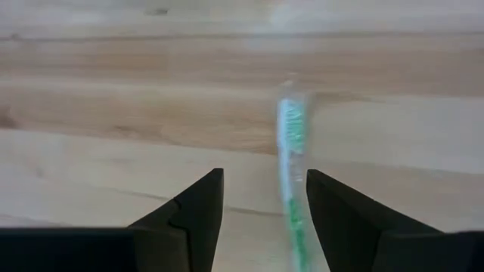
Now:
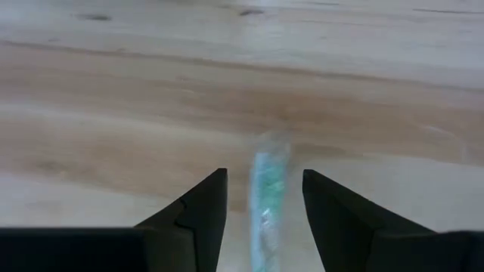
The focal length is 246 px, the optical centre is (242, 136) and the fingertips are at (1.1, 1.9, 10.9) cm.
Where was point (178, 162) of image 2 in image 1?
[220, 117]
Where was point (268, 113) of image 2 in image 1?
[292, 71]
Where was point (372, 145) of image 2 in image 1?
[379, 88]
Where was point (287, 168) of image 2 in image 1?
[309, 114]
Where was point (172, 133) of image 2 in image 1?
[214, 94]
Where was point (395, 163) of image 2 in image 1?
[400, 101]
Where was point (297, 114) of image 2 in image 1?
[315, 69]
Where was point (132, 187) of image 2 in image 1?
[185, 141]
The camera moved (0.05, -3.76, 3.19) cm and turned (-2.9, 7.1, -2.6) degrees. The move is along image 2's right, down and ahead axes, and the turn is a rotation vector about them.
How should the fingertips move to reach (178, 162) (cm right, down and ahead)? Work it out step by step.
In image 1: (220, 117)
Lens distortion: small
With the camera's turn undone = (220, 117) rotated by (2.9, -7.1, 2.6) degrees = (190, 102)
Shift in y = 102 − 162 = -60 px
Pixels from centre = 102 − 136 = -34 px
Depth = (focal length × move down − pixels from centre × move ahead) ÷ shift = (246 × (-3.76) − (-34) × 3.19) ÷ (-60) = (-924.96 − (-108.46)) ÷ (-60) = -816.5 ÷ (-60) = 13.6 cm
Right of the camera = (x − centre x) × depth ÷ focal length = (178 − 242) × 13.6 ÷ 246 = -3.5 cm
Down from the camera = (y − centre y) × depth ÷ focal length = (162 − 136) × 13.6 ÷ 246 = 1.4 cm
From the fingertips = (right, down, depth) − fingertips = (-3.5, 1.4, 13.6) − (1.1, 1.9, 10.9) = (-4.6, -0.5, 2.7) cm
Between the fingers? no
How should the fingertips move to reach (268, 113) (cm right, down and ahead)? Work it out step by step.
In image 1: (292, 71)
Lens distortion: small
With the camera's turn undone = (292, 71) rotated by (2.9, -7.1, 2.6) degrees = (265, 60)
Shift in y = 60 − 113 = -53 px
Pixels from centre = 60 − 136 = -76 px
Depth = (focal length × move down − pixels from centre × move ahead) ÷ shift = (246 × (-3.76) − (-76) × 3.19) ÷ (-53) = (-924.96 − (-242.44)) ÷ (-53) = -682.52 ÷ (-53) = 12.9 cm
Right of the camera = (x − centre x) × depth ÷ focal length = (268 − 242) × 12.9 ÷ 246 = 1.4 cm
Down from the camera = (y − centre y) × depth ÷ focal length = (113 − 136) × 12.9 ÷ 246 = -1.2 cm
From the fingertips = (right, down, depth) − fingertips = (1.4, -1.2, 12.9) − (1.1, 1.9, 10.9) = (0.3, -3.1, 2.0) cm
Between the fingers? no
